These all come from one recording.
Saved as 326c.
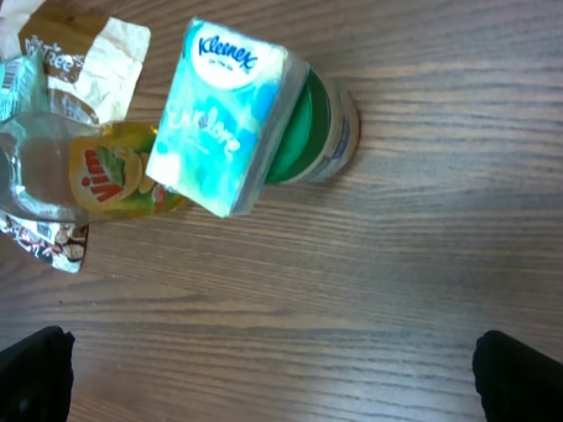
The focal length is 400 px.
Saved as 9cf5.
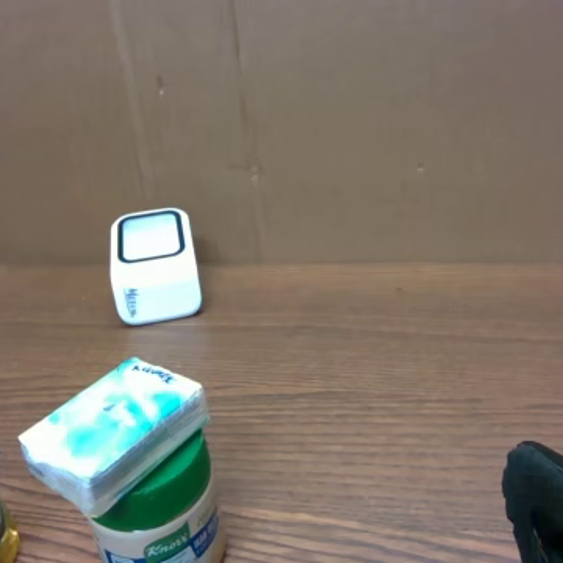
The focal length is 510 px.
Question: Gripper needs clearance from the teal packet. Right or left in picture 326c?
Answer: Right

